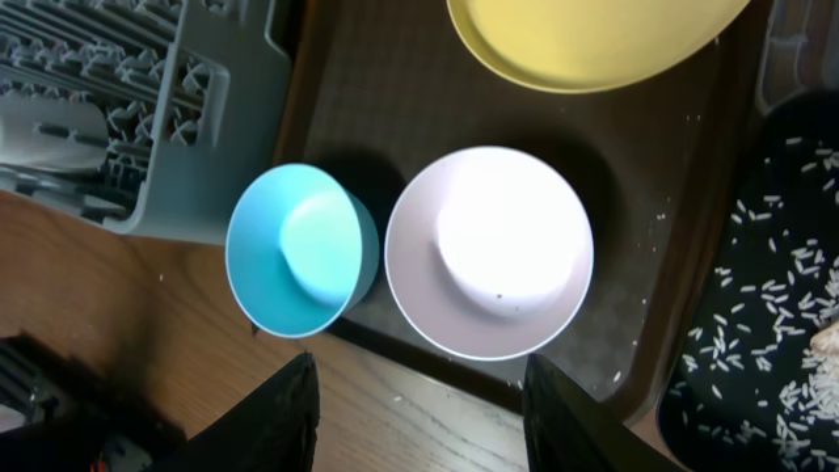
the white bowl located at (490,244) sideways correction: right by 48 mm
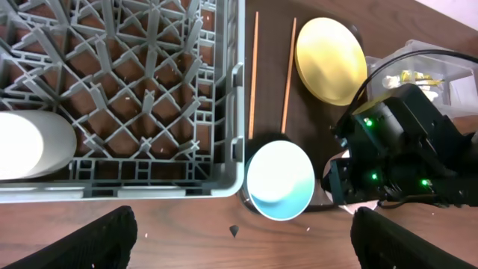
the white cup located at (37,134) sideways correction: left by 179 mm
